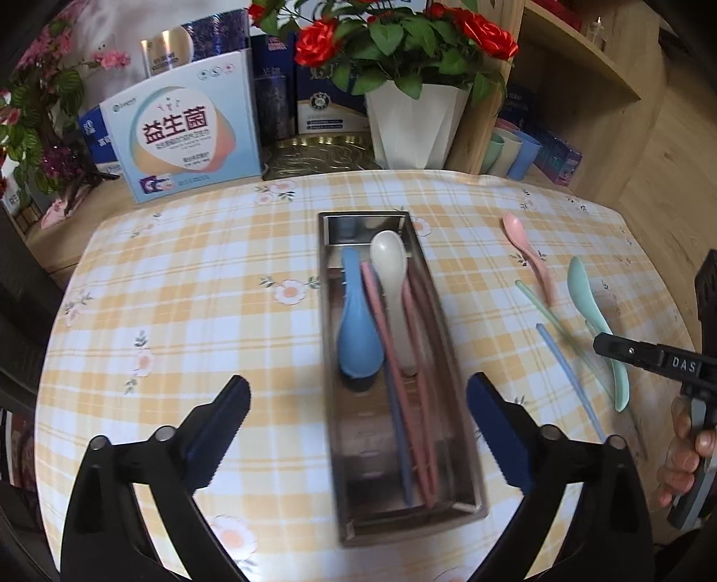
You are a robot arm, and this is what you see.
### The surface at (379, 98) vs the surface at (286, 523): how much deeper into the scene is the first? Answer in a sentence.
Depth-wise, the surface at (379, 98) exceeds the surface at (286, 523) by 6.7in.

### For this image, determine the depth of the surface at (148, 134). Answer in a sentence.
The distance between the lens and the surface at (148, 134) is 11.7in.

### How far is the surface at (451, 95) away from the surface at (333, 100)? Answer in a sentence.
distance from the surface at (451, 95) to the surface at (333, 100) is roughly 12.6in

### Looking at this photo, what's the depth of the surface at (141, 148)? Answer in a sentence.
The distance from the camera to the surface at (141, 148) is 12.3in.

